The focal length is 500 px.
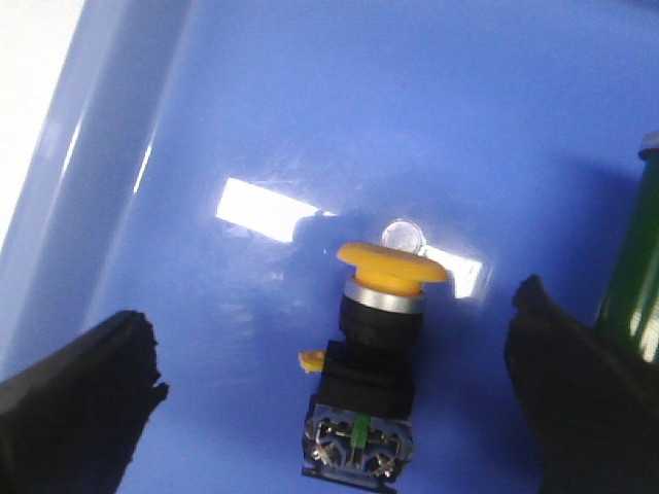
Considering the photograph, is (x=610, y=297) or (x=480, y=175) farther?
(x=480, y=175)

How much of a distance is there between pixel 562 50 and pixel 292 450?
18.4 cm

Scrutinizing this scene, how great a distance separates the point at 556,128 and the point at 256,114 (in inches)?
4.53

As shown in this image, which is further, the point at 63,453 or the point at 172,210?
the point at 172,210

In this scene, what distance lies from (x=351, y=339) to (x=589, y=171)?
110 millimetres

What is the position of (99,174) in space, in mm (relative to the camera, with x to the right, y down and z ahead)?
(-82, -18, 179)

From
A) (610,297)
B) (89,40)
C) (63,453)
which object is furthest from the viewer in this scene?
(89,40)

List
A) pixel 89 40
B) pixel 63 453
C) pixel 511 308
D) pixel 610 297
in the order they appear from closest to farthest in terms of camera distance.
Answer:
pixel 63 453 → pixel 610 297 → pixel 89 40 → pixel 511 308

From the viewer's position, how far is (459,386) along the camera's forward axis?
19.2 centimetres

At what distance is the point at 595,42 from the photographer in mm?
193

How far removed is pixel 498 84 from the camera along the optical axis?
0.639ft

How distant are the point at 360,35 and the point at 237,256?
99mm

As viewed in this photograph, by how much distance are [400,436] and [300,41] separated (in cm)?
14.9

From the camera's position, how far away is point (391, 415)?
0.164 meters

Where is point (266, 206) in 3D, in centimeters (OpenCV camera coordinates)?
(-2.5, -0.7, 19.7)

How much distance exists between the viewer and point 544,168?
0.193 m

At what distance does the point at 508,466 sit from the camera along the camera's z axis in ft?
0.623

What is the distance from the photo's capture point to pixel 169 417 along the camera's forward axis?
19.6cm

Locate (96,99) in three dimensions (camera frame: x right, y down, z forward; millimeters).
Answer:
(-78, -42, 171)

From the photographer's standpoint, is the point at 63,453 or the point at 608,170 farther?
the point at 608,170

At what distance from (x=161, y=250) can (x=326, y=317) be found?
0.070 metres

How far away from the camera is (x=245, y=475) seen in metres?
0.194

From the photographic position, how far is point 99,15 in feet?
0.558
